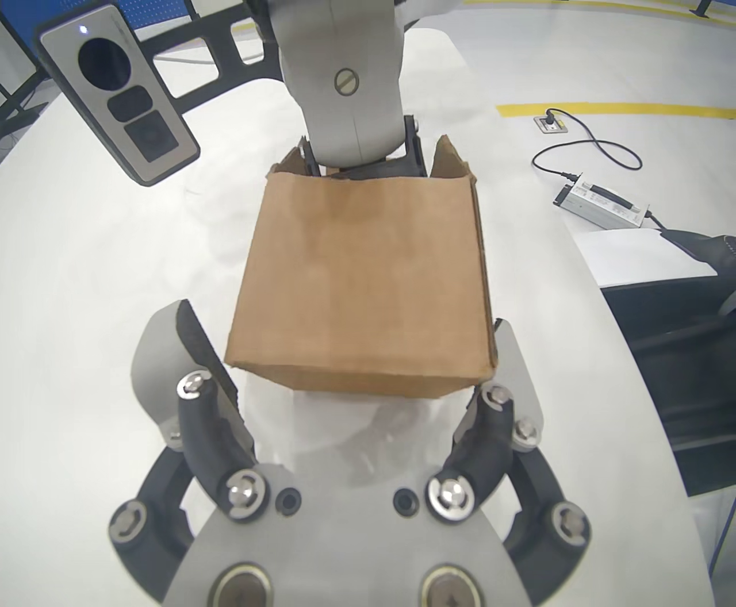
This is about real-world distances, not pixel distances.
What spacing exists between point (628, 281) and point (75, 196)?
759 mm

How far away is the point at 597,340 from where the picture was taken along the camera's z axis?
164 mm

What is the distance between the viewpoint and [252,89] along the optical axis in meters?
0.318

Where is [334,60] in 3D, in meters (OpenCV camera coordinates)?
(-0.005, -0.080, 0.085)

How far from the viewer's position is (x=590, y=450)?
0.136 metres

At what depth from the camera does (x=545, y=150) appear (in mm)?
1104

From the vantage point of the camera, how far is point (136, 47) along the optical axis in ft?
0.318

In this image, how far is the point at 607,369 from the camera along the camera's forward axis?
0.155 metres

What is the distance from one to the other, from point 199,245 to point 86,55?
5.24 inches

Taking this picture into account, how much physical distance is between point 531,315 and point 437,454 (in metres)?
0.105

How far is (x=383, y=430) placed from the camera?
146mm

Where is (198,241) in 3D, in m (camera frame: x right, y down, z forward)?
(-0.120, -0.053, 0.213)

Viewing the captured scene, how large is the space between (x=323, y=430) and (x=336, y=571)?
9.9 centimetres

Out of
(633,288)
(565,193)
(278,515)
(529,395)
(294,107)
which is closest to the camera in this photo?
(278,515)

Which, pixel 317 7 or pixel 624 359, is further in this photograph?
pixel 624 359

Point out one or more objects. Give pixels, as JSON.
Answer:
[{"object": "carton", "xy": [363, 286]}, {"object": "cable", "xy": [549, 170]}]

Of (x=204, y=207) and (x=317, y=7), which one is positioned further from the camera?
(x=204, y=207)

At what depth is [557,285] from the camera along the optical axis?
183 millimetres
